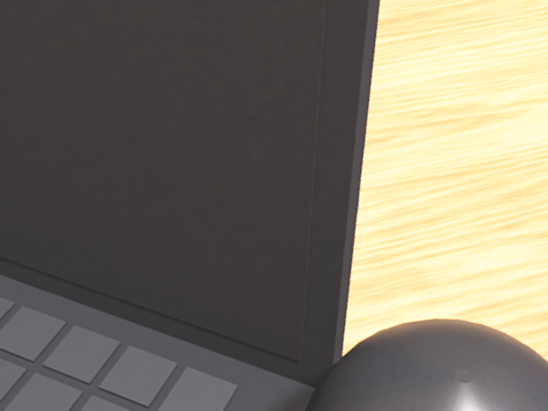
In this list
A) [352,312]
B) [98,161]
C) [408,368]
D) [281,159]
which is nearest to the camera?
[408,368]

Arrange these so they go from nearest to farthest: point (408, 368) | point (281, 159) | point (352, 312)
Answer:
point (408, 368) < point (281, 159) < point (352, 312)

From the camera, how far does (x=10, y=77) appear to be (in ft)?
0.71

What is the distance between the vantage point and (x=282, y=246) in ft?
0.67

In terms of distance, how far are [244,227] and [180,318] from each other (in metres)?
0.04

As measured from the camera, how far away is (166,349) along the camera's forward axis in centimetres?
23.9

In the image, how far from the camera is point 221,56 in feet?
0.60

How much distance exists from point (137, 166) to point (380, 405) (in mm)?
89

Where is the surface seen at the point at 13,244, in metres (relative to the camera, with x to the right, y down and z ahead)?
(-0.079, 0.012, 0.252)

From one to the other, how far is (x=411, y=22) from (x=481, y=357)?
0.27m

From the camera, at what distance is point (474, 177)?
1.032 feet

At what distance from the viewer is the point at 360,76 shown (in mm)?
172

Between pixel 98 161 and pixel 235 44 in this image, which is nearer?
pixel 235 44

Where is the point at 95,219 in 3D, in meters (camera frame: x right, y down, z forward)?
(-0.049, 0.004, 0.230)

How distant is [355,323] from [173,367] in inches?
2.42

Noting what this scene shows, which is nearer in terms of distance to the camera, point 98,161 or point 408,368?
point 408,368

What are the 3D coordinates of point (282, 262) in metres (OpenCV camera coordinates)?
(0.002, 0.014, 0.208)

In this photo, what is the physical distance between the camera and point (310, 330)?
0.713 feet

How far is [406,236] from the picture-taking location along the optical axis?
0.29 meters

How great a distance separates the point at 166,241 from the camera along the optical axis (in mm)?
222

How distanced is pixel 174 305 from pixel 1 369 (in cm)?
5.2

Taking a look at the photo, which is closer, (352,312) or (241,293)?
(241,293)

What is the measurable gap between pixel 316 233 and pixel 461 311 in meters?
0.09
